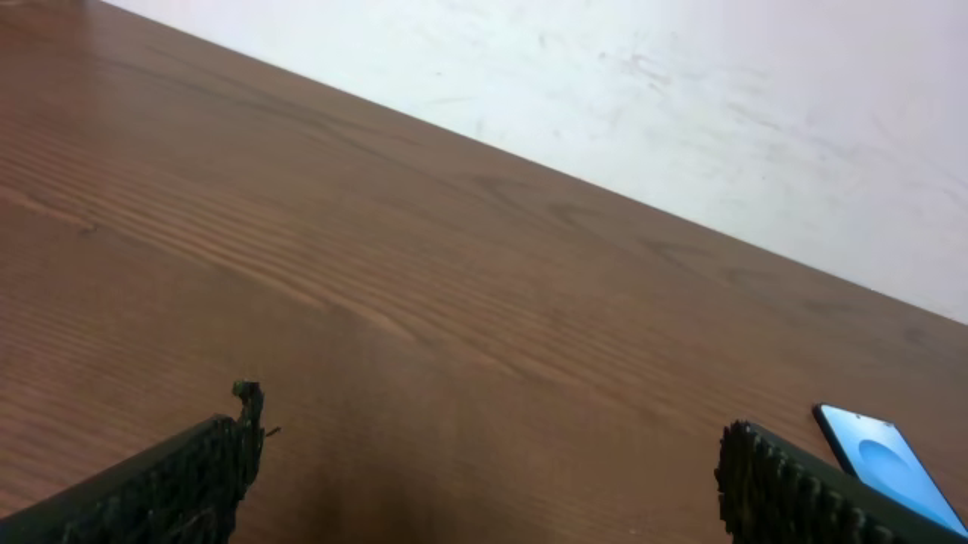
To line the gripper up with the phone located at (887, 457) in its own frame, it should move 11.8 in right and 8.3 in down.
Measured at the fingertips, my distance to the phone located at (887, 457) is 16.4 in.
